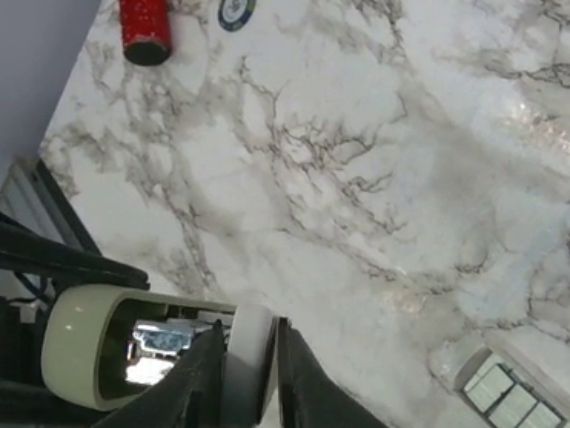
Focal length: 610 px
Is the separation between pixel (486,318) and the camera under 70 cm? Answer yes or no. yes
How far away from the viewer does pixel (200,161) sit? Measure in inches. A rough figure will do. 19 in
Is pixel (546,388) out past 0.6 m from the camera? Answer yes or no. no
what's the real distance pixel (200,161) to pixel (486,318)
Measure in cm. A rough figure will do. 26 cm
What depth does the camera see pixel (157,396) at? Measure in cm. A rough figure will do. 10 cm
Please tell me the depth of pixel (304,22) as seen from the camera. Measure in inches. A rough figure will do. 17 in
